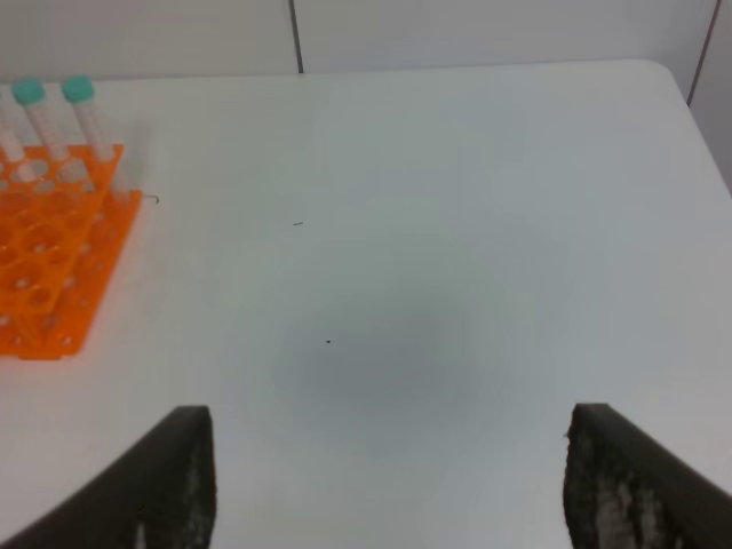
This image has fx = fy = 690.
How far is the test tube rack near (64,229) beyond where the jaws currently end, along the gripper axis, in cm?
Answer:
Still 33.3 cm.
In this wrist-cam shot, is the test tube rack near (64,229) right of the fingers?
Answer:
no
